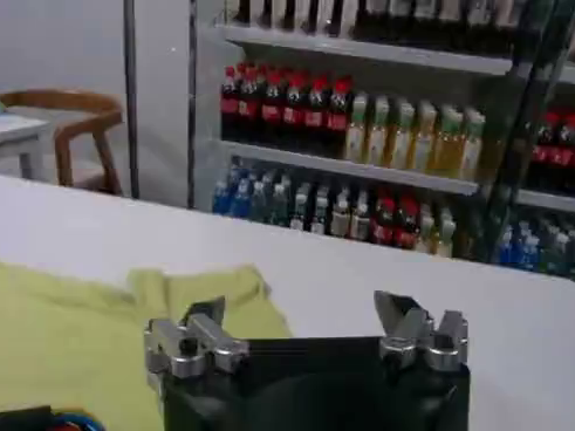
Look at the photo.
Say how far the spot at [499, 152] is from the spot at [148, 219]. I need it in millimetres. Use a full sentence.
The actual distance between the spot at [499, 152] and the spot at [148, 219] is close to 983 millimetres.
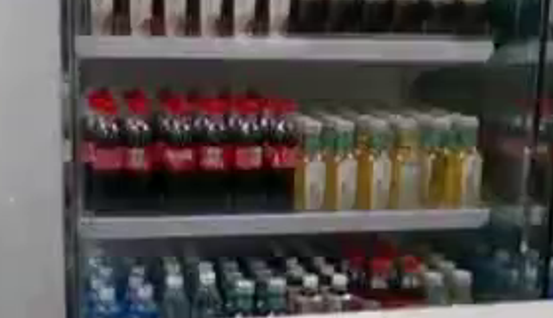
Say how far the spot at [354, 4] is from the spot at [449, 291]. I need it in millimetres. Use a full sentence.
The actual distance between the spot at [354, 4] and the spot at [449, 291] is close to 668 millimetres.
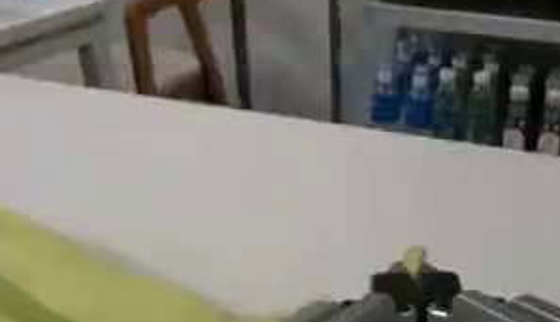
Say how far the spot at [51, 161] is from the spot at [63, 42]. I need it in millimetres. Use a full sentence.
The actual distance between the spot at [51, 161] and the spot at [63, 42] is close to 595 millimetres.
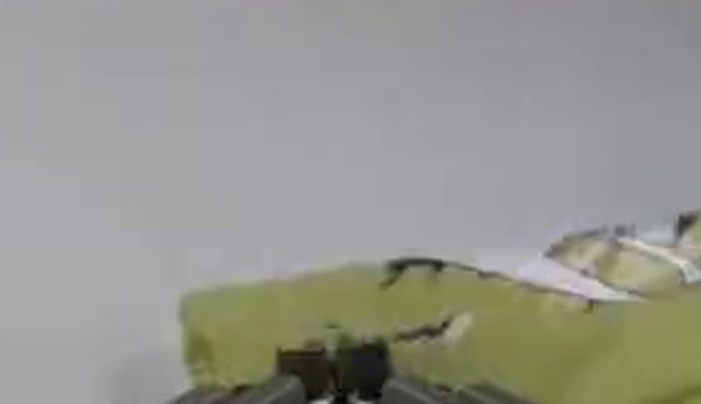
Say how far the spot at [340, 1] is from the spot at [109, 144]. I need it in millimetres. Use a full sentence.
The actual distance between the spot at [340, 1] and the spot at [109, 144] is close to 245 millimetres.
